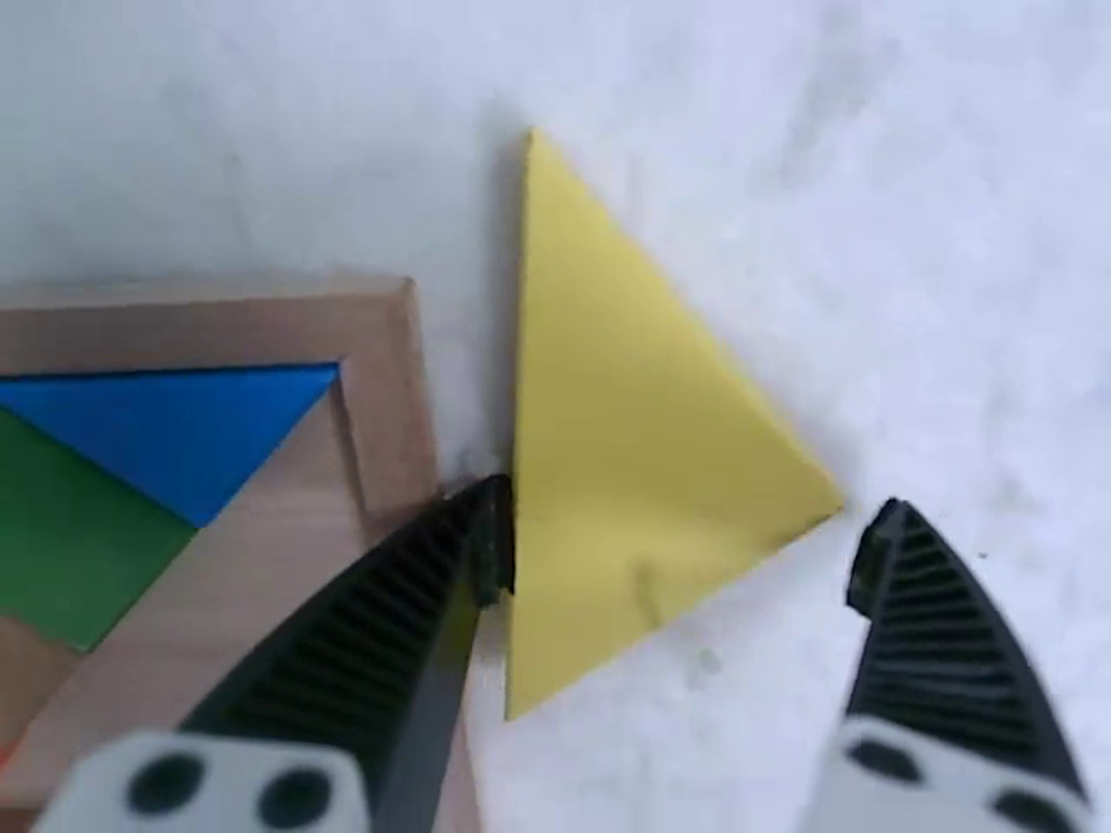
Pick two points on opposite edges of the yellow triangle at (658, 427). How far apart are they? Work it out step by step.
Actual span ~ 4.2 cm
Endpoints: (517, 424), (791, 431)
Span in the image = sqrt((791 - 517)**2 + (431 - 424)**2) = 274 px
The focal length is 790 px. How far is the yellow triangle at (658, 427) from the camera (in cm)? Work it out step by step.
Distance from the camera = focal length * actual span / span in the image = 790 * 4.2 / 274 = 12.1 cm
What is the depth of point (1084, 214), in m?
0.107
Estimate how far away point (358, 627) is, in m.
0.096
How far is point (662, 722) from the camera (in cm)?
15.9
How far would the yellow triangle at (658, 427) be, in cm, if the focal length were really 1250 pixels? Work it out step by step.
Distance from the camera = focal length * actual span / span in the image = 1250 * 4.2 / 274 = 19.2 cm
